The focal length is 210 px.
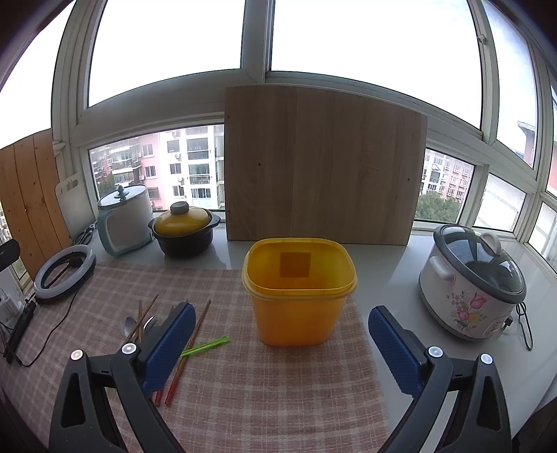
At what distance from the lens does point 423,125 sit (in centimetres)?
44.0

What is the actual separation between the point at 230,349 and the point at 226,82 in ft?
1.949

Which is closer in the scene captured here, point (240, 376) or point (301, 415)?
point (301, 415)

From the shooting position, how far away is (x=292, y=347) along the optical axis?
0.317 meters

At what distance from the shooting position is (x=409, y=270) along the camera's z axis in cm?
49.8

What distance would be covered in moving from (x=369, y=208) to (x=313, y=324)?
0.398 meters

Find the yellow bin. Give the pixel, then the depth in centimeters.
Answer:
(299, 291), 23.4 centimeters

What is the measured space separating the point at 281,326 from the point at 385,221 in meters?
0.456

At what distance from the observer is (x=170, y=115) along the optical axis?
45.2cm

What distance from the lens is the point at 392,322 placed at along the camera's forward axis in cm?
8.9

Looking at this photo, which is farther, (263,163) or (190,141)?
(190,141)

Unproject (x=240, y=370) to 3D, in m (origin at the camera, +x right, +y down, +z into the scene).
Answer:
(-0.061, 0.193, 0.276)

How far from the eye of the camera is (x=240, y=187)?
0.523 metres

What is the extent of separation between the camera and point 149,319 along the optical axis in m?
0.334

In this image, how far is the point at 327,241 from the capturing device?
1.077ft

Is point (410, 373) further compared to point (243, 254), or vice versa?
point (243, 254)

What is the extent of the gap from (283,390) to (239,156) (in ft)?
1.618

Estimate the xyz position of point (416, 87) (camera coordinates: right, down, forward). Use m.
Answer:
(0.450, -0.516, 0.461)
